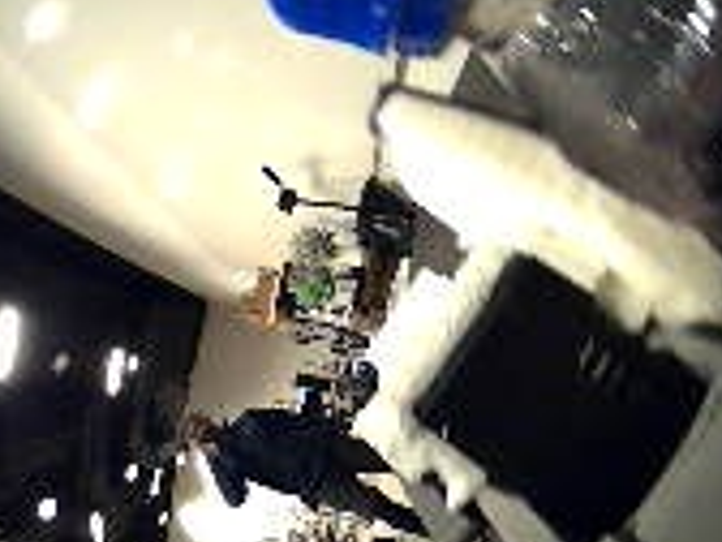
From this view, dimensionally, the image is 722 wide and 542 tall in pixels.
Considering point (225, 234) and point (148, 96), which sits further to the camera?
point (225, 234)

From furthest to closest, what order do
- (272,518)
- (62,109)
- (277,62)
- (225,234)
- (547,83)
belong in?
(272,518), (225,234), (62,109), (277,62), (547,83)

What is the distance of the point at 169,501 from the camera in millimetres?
4777

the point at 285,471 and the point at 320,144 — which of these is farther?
the point at 285,471

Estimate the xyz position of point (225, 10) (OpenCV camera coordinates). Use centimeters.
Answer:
(-30.1, -62.1, 62.4)

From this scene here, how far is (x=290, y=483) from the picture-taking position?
1687mm

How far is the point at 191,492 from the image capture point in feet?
15.859

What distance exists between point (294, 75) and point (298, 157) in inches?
16.44

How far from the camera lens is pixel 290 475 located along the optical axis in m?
1.690

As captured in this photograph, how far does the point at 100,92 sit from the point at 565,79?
1.355 metres

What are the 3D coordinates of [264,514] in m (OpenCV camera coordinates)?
(-1.629, 4.251, 4.759)

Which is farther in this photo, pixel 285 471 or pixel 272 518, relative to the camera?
pixel 272 518

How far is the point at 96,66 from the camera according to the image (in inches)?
30.16

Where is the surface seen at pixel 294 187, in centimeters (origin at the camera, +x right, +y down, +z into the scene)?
(-29.9, -38.6, 148.0)

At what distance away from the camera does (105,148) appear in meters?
1.251

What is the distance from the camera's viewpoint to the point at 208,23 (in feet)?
2.167

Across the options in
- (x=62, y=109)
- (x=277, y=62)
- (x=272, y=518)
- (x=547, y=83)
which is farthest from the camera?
(x=272, y=518)

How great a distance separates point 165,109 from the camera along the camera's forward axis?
100.2 cm

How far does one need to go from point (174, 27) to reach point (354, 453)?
2.125 m

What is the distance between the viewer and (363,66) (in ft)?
2.566

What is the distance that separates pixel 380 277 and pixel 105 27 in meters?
1.511

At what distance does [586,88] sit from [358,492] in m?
2.060

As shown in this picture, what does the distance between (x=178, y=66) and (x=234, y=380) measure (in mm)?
5831
